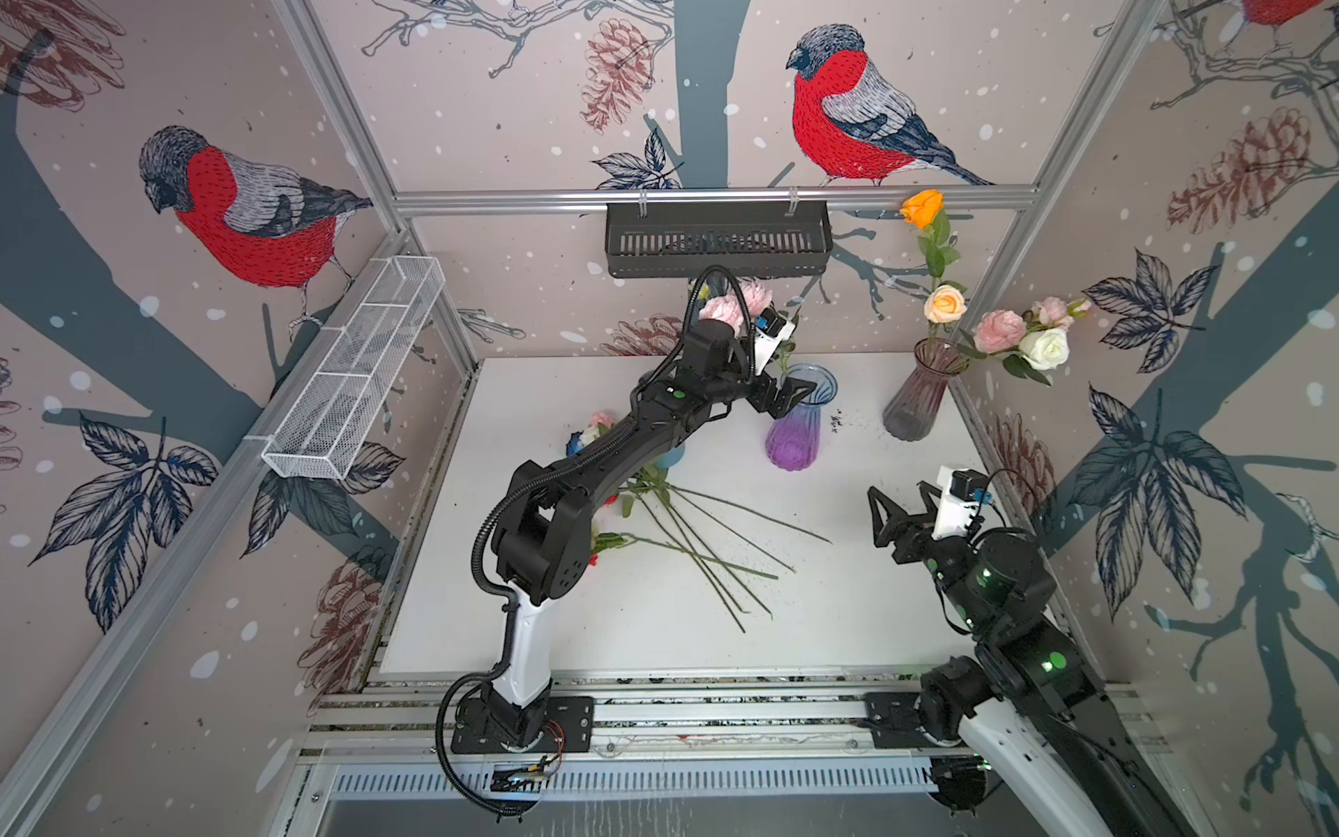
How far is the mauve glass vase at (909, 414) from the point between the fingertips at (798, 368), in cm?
37.5
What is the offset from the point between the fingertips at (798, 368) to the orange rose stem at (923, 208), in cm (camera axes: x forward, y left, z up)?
7.3, -23.9, 29.1
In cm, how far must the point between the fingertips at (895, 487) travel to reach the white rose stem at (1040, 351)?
25.8
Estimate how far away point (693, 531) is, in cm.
94.1
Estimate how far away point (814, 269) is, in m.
0.94
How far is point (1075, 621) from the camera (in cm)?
88.7
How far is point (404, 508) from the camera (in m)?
1.01
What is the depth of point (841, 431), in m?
1.11
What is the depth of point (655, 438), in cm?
62.6
